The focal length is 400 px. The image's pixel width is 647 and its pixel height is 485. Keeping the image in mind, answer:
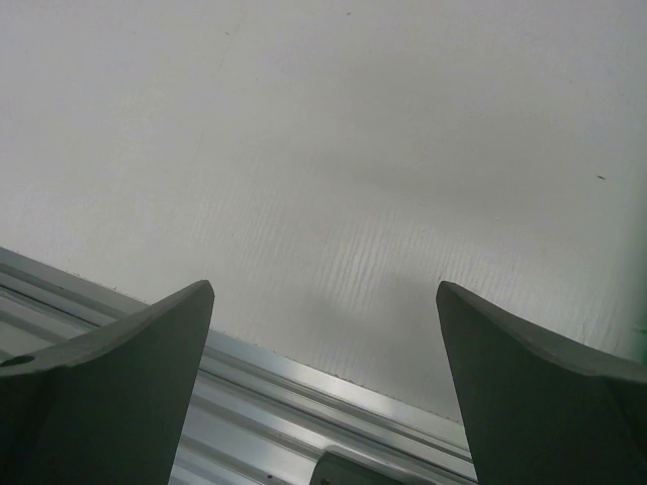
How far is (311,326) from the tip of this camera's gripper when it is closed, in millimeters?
142

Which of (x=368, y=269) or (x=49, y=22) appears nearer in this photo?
(x=368, y=269)

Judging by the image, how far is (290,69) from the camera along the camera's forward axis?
0.313 metres

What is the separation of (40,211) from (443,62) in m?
0.351

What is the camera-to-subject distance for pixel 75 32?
35.1 cm

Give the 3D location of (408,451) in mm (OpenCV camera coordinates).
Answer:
(54, 142, 263)

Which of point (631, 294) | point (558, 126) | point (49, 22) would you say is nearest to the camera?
point (631, 294)

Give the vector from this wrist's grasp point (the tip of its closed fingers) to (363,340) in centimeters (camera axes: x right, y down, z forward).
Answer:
(2.6, 5.2, 12.8)

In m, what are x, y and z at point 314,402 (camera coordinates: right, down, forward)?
(-0.010, 0.116, 0.281)

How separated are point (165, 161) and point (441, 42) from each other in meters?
0.234

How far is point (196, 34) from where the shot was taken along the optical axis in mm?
331

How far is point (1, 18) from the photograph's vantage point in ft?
1.197

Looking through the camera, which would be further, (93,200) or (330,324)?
(93,200)

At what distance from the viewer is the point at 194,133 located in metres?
0.319

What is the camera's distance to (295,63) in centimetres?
31.3

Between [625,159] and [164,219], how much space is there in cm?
33.6

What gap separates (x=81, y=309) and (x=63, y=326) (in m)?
0.020

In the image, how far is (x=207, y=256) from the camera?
0.304 meters

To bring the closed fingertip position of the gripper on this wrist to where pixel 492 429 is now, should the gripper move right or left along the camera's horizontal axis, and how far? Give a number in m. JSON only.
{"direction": "right", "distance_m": 0.044}

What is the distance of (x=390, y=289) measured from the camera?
0.912ft

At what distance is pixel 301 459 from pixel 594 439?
0.251 m

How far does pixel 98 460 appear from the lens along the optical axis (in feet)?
0.255

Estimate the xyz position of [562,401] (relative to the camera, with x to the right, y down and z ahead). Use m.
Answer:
(0.042, 0.029, 0.071)

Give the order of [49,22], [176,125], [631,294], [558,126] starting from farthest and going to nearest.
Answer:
[49,22] → [176,125] → [558,126] → [631,294]

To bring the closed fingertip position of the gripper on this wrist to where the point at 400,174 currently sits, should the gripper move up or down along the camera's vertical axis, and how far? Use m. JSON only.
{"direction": "up", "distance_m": 0.065}

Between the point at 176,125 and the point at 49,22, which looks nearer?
the point at 176,125

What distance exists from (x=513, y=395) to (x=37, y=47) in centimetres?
45.5
